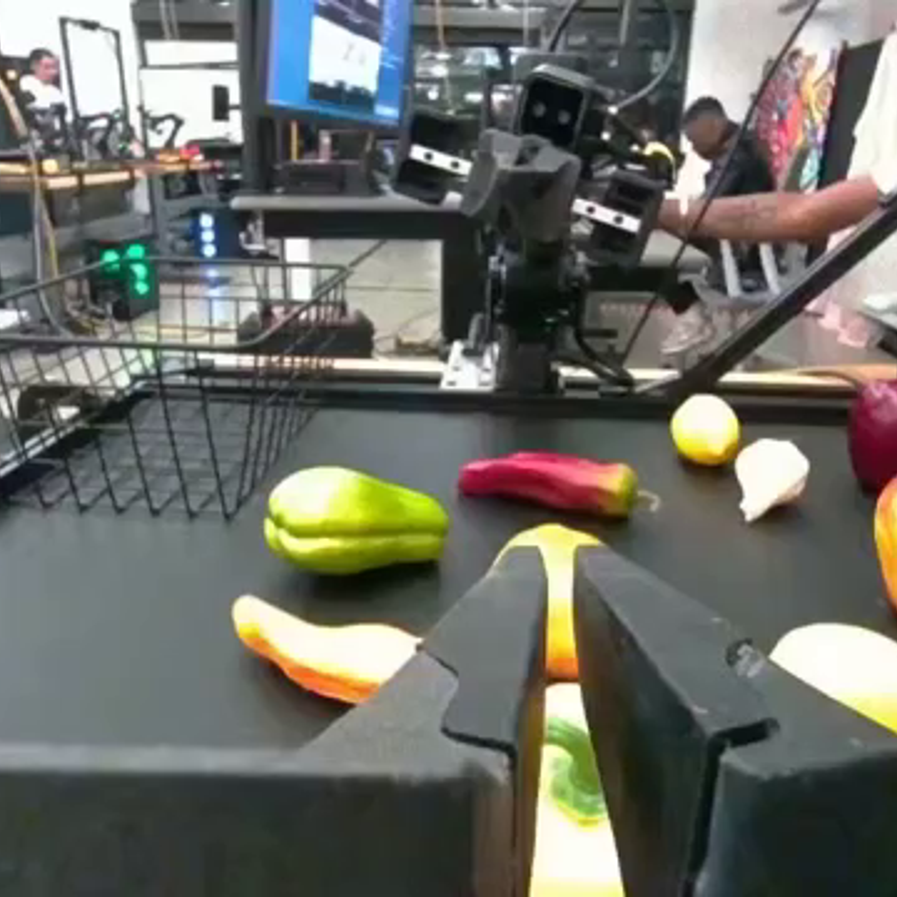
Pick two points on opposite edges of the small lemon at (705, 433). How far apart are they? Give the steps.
Physical size ≈ 5.3 cm
Opposite edges: (683, 456), (730, 409)
Size in the image = √((730 - 683)² + (456 - 409)²) = 66 px
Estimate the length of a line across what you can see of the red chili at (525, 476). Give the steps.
Physical size ≈ 12.2 cm
Opposite edges: (463, 466), (636, 494)
Size in the image = √((636 - 463)² + (494 - 466)²) = 175 px
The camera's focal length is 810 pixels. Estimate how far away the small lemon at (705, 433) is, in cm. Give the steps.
Depth = focal length · physical size / size in the image = 810 · 5.3 / 66 = 65.0 cm
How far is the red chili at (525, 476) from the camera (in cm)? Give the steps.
Depth = focal length · physical size / size in the image = 810 · 12.2 / 175 = 56.5 cm
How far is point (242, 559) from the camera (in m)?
0.482
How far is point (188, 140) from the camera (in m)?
5.241
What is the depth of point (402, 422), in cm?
71.4
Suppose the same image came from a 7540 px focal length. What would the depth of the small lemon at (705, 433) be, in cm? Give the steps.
Depth = focal length · physical size / size in the image = 7540 · 5.3 / 66 = 605.5 cm
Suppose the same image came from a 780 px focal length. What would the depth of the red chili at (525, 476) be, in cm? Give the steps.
Depth = focal length · physical size / size in the image = 780 · 12.2 / 175 = 54.4 cm
